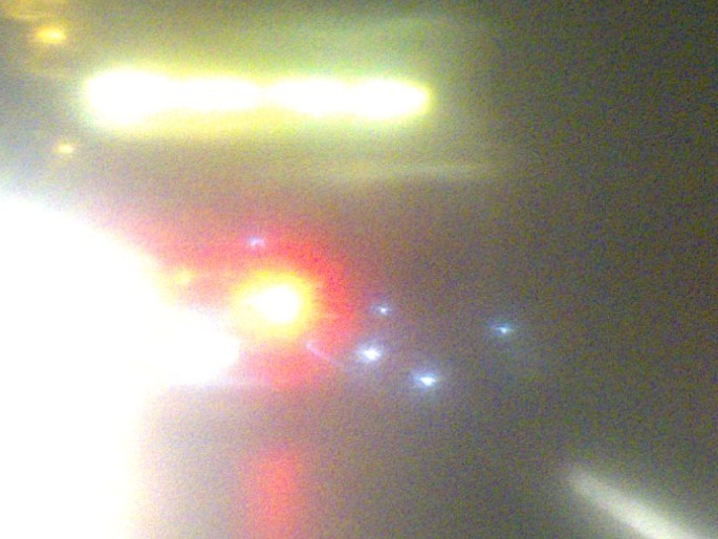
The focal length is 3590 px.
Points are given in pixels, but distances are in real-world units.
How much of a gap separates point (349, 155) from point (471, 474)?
7285 millimetres

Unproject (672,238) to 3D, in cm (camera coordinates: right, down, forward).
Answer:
(671, -67, 7697)

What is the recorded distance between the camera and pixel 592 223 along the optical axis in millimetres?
77014

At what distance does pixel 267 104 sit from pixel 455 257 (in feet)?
17.0

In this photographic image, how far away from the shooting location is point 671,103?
7691cm

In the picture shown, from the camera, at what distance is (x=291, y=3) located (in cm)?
7689

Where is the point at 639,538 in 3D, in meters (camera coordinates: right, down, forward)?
(1.44, 1.37, 18.36)

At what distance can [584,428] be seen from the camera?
7703 centimetres

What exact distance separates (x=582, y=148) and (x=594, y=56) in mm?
1989

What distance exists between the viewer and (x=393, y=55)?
77056 millimetres

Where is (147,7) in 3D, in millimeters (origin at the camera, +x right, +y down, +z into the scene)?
(-4527, -5535, 76711)

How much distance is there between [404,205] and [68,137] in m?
7.34

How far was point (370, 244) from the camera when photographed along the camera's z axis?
77162mm

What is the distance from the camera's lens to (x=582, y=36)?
7703cm

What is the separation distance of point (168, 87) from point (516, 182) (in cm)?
774

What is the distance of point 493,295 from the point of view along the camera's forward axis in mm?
77126

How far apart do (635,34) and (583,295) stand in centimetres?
567

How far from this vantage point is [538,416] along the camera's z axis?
7704cm
